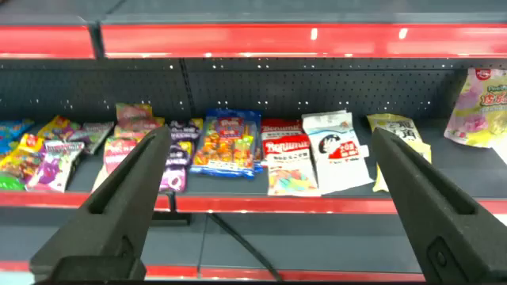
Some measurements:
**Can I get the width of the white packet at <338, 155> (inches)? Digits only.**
4.9

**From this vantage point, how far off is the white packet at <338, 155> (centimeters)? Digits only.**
65.2

